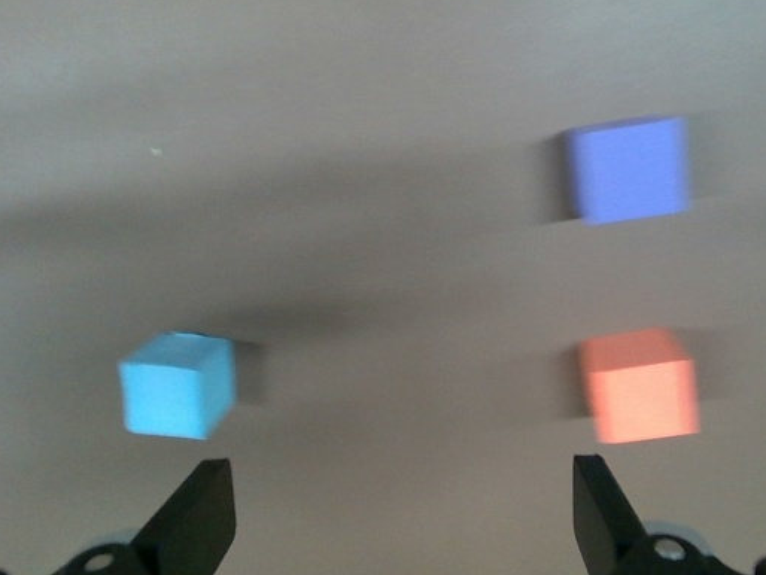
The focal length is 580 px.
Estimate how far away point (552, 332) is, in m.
0.464
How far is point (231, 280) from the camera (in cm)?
47.4
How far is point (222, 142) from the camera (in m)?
0.440
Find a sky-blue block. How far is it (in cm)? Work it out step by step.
Position in the image: (178, 380)
Edges: (122, 385), (234, 385)
Size in the image = 234 - 122 = 112 px
Physical size ~ 8.5 cm
Depth = focal length * physical size / size in the image = 580 * 8.5 / 112 = 44.0 cm
